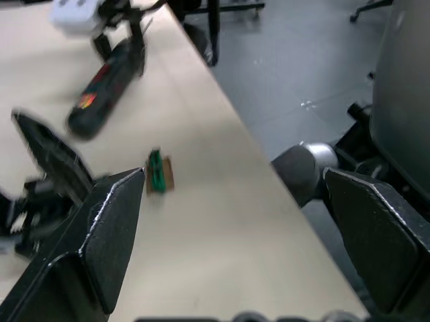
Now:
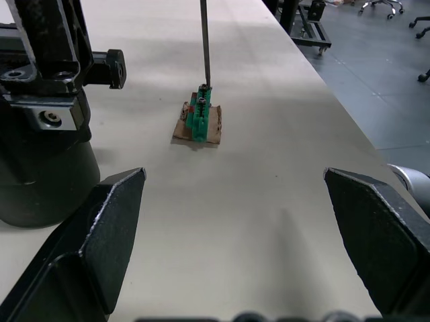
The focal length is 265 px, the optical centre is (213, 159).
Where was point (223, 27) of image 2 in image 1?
[157, 72]
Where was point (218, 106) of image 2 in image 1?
[167, 157]
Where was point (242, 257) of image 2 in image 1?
[198, 253]
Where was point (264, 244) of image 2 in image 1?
[208, 243]
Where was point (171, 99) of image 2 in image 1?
[135, 158]
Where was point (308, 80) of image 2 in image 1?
[226, 112]
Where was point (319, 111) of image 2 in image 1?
[234, 140]
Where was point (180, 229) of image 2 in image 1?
[163, 247]
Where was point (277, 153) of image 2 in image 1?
[209, 182]
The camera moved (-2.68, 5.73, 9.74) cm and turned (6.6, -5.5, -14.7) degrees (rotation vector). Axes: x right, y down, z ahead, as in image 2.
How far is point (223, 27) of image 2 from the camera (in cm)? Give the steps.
In image 1: (157, 72)
Lens distortion: small
Corrected for the turn = (157, 72) rotated by (-6.6, 5.5, 14.7) degrees = (203, 98)
Parallax in y = 98 - 27 = 71 px
Pixels from centre = 98 - 159 = -61 px
Depth = (focal length * move down - pixels from centre * move ahead) / parallax = (265 * 5.73 - (-61) * 9.74) / 71 = (1518.45 - (-594.14)) / 71 = 2112.59 / 71 = 29.8 cm
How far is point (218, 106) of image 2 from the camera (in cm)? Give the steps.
In image 1: (167, 157)
Lens distortion: small
Corrected for the turn = (167, 157) rotated by (-6.6, 5.5, 14.7) degrees = (191, 179)
Parallax in y = 179 - 106 = 73 px
Pixels from centre = 179 - 159 = 20 px
Depth = (focal length * move down - pixels from centre * move ahead) / parallax = (265 * 5.73 - 20 * 9.74) / 73 = (1518.45 - 194.8) / 73 = 1323.65 / 73 = 18.1 cm
